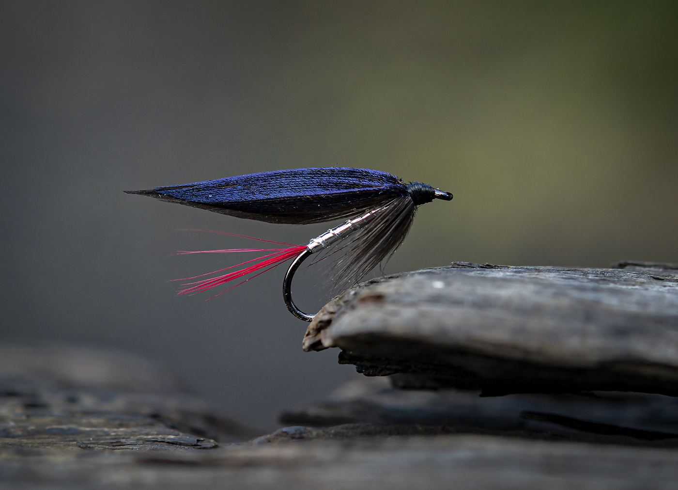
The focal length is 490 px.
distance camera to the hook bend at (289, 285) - 7.0 cm
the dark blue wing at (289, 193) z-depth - 6.6 cm
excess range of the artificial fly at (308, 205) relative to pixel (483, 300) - 2.2 cm
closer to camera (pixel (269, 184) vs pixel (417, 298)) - pixel (417, 298)
